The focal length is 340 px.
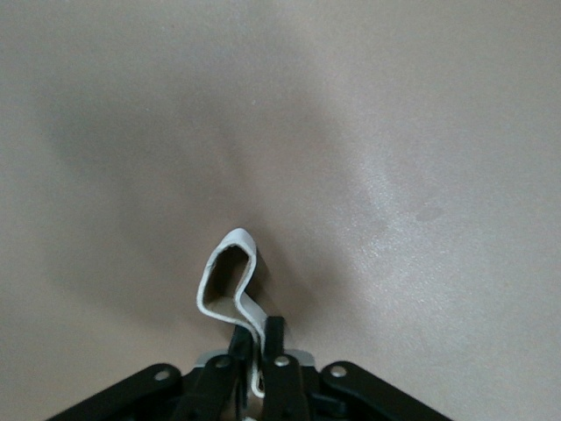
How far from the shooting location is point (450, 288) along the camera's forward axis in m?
0.149

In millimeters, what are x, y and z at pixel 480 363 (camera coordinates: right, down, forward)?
(90, 69, 153)

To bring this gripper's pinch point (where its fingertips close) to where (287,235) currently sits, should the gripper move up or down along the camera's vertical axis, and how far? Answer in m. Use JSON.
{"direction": "up", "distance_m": 0.049}

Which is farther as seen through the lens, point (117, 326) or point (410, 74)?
point (117, 326)

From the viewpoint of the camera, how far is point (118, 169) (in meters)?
0.146

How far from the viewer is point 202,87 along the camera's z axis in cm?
14.0

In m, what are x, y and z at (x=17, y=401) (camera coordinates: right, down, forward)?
(-0.129, 0.092, 0.164)

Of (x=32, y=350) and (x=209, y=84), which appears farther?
(x=32, y=350)

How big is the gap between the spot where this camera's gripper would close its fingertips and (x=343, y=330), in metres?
0.040

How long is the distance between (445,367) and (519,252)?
6.1 cm

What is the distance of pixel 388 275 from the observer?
14.9cm

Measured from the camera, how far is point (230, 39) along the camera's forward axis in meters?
0.137

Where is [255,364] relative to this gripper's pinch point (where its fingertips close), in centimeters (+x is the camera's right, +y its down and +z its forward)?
(-0.1, 0.5, -1.9)

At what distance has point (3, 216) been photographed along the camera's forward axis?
0.151 metres

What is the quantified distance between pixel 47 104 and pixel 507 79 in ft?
0.627

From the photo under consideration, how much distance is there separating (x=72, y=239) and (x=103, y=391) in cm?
7.7

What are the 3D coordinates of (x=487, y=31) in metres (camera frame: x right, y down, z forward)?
(0.081, -0.072, 0.133)

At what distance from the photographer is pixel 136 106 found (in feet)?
0.466

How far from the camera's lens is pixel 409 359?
0.154 metres

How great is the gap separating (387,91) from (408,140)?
0.022 metres

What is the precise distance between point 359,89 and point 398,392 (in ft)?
0.361

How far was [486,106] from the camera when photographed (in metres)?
0.137

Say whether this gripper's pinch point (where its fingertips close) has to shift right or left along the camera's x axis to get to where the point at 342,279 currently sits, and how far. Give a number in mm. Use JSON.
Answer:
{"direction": "right", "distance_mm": 37}
